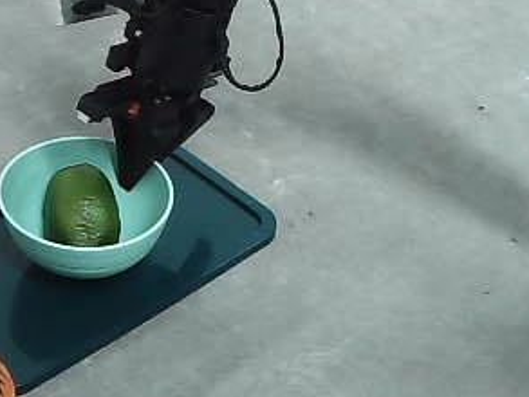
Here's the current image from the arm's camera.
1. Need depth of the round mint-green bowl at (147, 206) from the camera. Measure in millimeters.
609 millimeters
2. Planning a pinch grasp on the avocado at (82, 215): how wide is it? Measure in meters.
0.05 meters
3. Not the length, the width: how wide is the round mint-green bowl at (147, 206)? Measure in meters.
0.12 meters
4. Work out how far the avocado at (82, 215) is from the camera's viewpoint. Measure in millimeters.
575 millimeters
